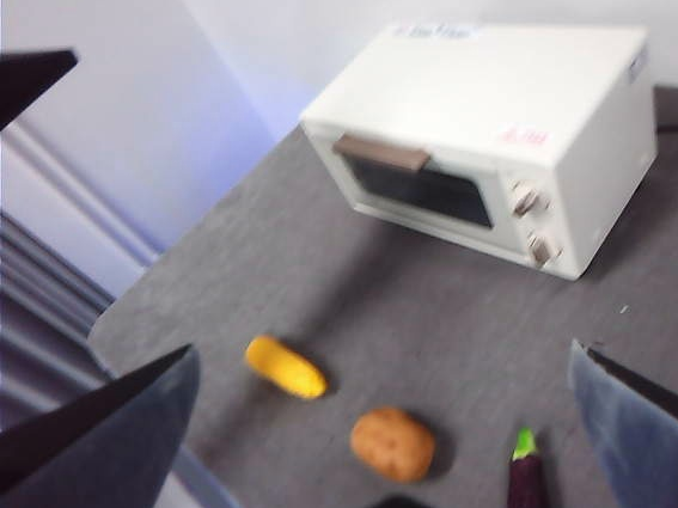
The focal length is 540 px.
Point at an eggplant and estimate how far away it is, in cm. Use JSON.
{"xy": [527, 497], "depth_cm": 47.2}
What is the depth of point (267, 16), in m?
1.23
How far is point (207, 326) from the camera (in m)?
0.81
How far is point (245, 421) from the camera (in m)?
0.67
